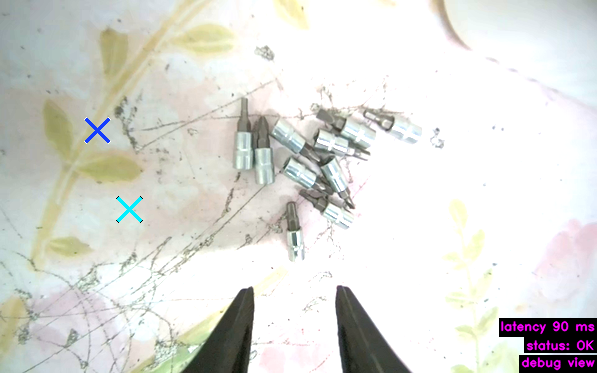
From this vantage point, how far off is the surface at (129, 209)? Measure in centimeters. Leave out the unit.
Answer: 11.4
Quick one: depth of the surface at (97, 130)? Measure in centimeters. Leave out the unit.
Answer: 10.5
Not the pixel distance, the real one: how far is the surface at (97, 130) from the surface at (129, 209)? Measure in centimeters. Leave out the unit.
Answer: 4.0
